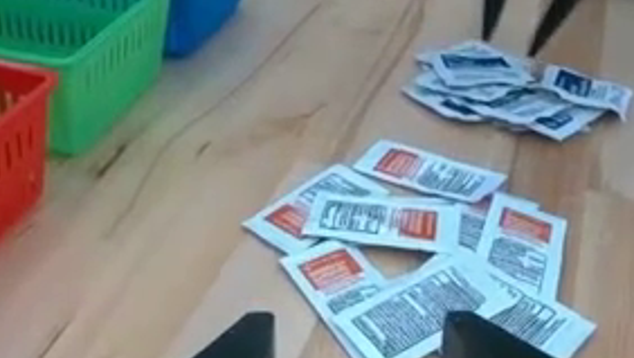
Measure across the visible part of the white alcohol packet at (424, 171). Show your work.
Physical size ≈ 6.3 cm
Opposite edges: (364, 154), (494, 191)
Size in the image = sqrt((494 - 364)^2 + (191 - 154)^2) = 135 px
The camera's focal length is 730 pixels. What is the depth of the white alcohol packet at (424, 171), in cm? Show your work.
Depth = focal length * physical size / size in the image = 730 * 6.3 / 135 = 34.1 cm
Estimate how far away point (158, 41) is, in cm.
38.1
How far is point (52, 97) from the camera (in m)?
0.32
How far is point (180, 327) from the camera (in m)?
0.26
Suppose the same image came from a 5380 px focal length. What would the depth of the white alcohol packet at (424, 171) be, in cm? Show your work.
Depth = focal length * physical size / size in the image = 5380 * 6.3 / 135 = 251.1 cm
